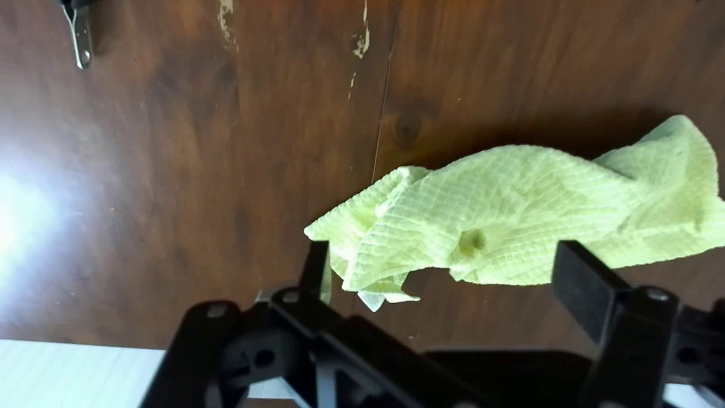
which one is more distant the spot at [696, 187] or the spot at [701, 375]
The spot at [696, 187]

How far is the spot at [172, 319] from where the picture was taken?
60.7 centimeters

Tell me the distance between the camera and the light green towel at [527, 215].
42.0 centimeters

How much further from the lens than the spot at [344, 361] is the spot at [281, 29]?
28.4 centimeters

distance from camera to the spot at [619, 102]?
41.2 centimeters

